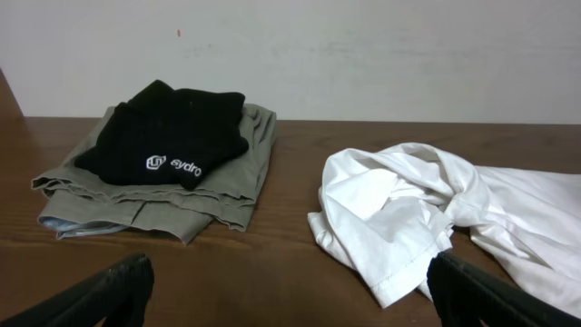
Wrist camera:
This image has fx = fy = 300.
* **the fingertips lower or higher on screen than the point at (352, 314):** higher
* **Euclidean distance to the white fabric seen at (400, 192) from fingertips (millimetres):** 280
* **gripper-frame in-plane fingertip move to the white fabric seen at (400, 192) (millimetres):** right 127 and down 109
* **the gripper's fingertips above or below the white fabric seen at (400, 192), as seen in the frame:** below
